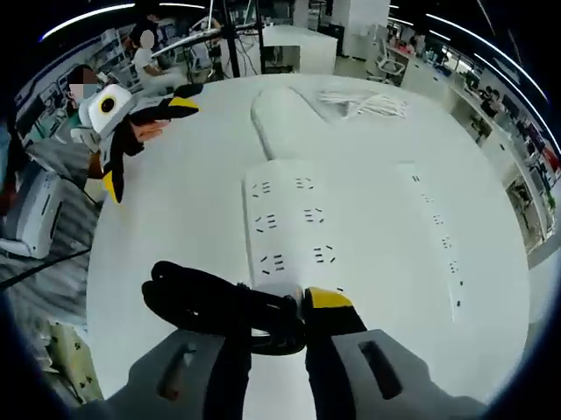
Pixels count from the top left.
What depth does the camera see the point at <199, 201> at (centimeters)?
25.0 centimeters

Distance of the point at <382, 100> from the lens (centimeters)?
32.5 centimeters

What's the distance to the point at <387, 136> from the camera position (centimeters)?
32.0 centimeters

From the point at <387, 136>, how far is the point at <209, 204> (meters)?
0.366 meters

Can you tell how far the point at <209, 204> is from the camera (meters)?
0.248 meters

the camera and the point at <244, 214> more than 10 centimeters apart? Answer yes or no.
Yes

